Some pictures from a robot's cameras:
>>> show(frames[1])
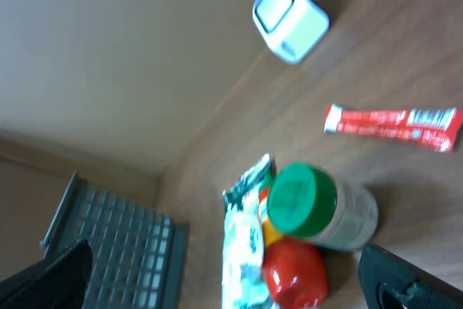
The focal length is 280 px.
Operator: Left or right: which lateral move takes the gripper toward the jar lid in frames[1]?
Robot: right
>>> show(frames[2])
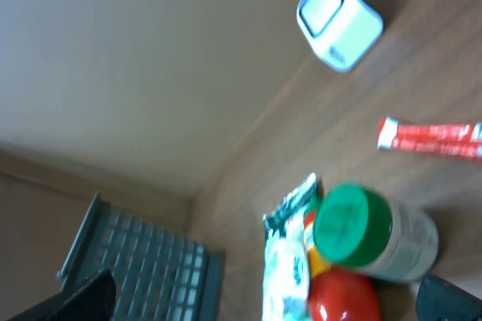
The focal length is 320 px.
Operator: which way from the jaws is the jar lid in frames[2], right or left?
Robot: right
